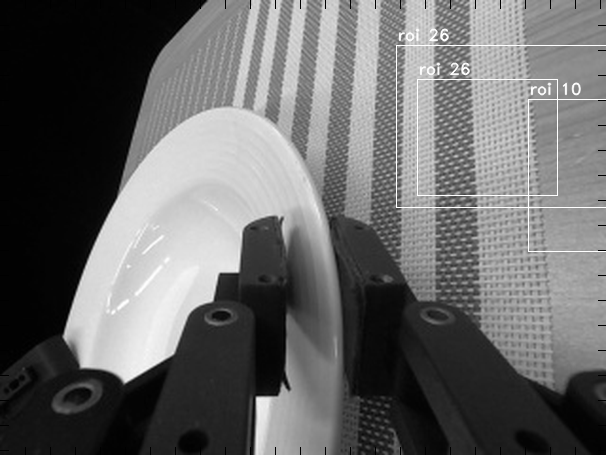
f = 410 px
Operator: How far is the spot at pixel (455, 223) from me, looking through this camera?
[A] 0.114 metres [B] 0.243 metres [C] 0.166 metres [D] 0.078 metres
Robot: [A]
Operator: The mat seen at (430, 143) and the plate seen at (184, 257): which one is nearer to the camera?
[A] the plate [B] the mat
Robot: [B]
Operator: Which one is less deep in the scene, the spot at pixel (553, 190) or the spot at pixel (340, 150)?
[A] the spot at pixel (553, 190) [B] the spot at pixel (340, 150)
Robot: [A]
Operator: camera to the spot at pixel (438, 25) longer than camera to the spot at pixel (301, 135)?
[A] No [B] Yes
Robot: [A]
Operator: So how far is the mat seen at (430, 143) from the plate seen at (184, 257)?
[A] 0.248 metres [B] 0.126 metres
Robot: [B]
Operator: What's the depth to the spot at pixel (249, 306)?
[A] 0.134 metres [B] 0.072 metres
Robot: [B]
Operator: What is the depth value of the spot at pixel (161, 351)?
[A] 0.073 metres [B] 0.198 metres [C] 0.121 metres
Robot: [B]
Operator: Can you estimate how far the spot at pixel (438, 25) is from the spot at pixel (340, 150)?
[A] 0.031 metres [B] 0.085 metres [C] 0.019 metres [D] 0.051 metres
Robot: [D]
